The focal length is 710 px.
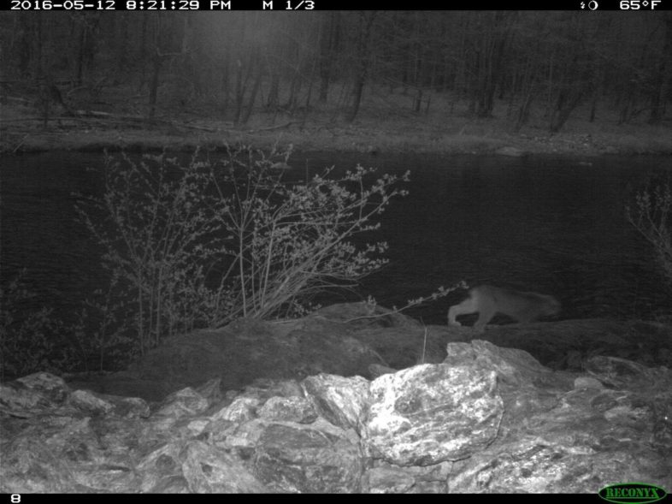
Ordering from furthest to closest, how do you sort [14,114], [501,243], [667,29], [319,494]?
[667,29], [14,114], [501,243], [319,494]

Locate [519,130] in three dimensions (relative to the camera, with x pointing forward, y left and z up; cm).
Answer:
(3372, -871, 577)

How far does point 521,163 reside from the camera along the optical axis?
89.7 feet

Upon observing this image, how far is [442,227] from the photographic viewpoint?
51.7ft

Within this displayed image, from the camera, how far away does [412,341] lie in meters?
6.76

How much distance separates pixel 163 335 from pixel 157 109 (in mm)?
22497

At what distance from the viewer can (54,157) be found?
20.2 metres

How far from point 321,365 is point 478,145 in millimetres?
24627

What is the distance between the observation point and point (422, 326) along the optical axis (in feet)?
26.9

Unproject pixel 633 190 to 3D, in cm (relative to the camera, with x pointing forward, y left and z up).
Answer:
(2123, -891, 184)

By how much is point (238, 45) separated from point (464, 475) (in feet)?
93.6

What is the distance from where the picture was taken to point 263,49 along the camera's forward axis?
1156 inches

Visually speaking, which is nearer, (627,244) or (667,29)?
(627,244)

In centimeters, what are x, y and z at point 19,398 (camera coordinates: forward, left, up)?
(480, 214, -99)

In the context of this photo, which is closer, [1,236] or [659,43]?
[1,236]

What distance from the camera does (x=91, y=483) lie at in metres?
3.86

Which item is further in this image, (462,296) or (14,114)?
(14,114)

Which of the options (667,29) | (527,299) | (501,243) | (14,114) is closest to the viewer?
(527,299)

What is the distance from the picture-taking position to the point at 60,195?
621 inches

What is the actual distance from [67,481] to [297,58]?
29417 millimetres

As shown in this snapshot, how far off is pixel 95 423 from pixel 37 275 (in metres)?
6.44

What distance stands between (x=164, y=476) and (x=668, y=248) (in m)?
7.92

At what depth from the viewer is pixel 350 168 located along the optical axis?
22203mm
